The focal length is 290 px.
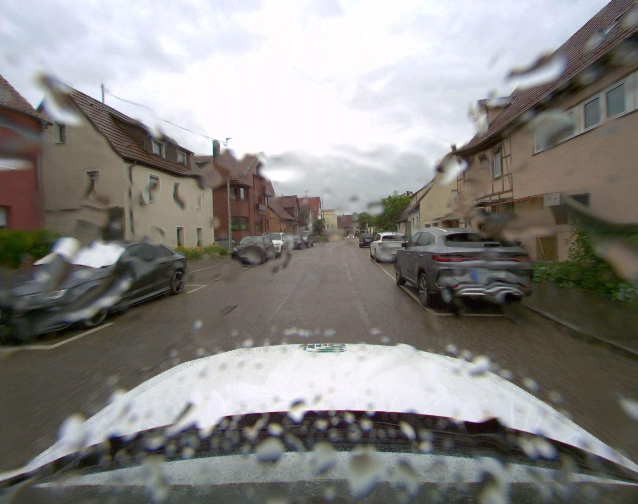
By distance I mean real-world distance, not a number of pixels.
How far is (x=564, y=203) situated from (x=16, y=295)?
536 inches

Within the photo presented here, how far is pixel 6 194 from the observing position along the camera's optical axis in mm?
9308

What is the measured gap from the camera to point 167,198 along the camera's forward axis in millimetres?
17381

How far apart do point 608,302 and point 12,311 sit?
10552 millimetres

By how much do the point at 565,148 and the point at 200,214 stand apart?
20388mm

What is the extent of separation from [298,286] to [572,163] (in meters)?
9.18

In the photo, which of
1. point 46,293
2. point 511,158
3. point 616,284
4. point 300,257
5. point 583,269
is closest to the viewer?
point 46,293

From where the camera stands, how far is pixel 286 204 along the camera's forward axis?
5391 centimetres

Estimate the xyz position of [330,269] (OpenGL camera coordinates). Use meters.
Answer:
(0.50, -0.74, -12.71)

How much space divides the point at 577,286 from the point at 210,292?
367 inches

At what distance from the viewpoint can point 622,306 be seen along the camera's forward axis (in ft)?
19.1

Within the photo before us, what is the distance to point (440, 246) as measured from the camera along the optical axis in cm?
552

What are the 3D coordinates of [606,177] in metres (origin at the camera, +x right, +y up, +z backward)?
(7.67, 1.97, -7.69)

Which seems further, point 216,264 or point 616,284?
point 216,264

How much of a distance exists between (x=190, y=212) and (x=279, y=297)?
50.0 feet

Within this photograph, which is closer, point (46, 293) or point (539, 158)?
point (46, 293)

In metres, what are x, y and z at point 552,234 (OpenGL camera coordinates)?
(7.81, 0.58, -9.74)

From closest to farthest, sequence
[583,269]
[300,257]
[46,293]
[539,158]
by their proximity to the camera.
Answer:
[46,293] < [583,269] < [539,158] < [300,257]

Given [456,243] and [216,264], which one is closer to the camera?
[456,243]

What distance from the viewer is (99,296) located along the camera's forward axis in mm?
4998

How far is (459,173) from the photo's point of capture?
18.6 meters

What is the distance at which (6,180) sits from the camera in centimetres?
929

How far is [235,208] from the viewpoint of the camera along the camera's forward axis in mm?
28998
